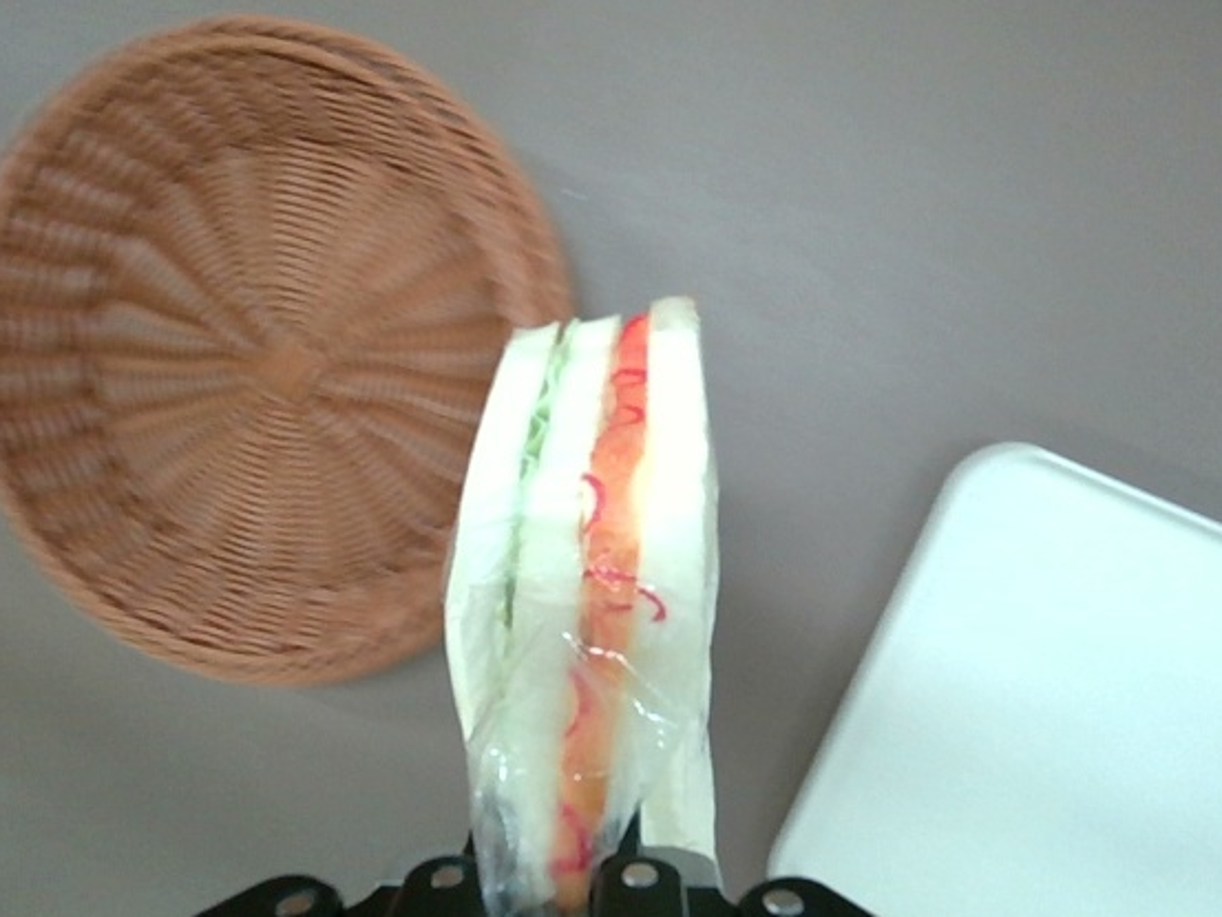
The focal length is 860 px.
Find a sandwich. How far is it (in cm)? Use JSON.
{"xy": [588, 633], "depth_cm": 13.9}
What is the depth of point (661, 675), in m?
0.139
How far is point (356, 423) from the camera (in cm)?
42.3
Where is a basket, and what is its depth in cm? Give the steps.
Location: (253, 343)
Edges: (121, 635), (364, 42)
Span in the image = sqrt((364 - 121)^2 + (635 - 42)^2) = 641 px
True span: about 29.0 cm
Distance from the camera = focal length * true span / span in the image = 860 * 29.0 / 641 = 38.9 cm
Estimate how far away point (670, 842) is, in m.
0.134
